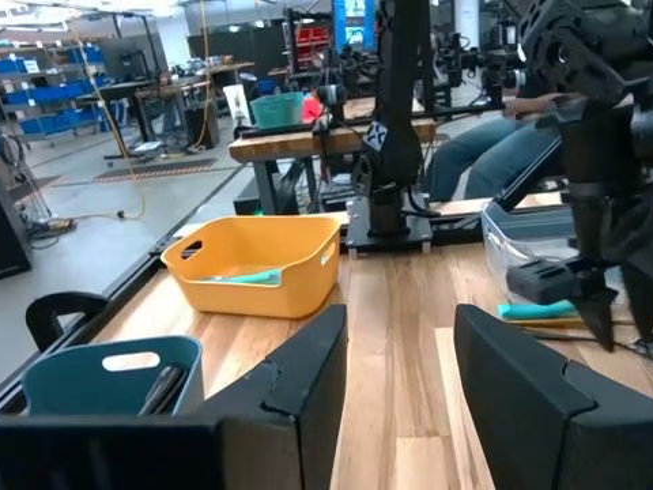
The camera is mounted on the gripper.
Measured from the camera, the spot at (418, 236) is 0.639 meters away.
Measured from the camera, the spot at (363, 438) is 0.352 meters away.
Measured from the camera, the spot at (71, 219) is 3.819 meters away.
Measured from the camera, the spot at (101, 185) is 4.807 meters away.
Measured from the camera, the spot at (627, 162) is 0.311 meters away.
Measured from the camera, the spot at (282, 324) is 0.524 meters away.
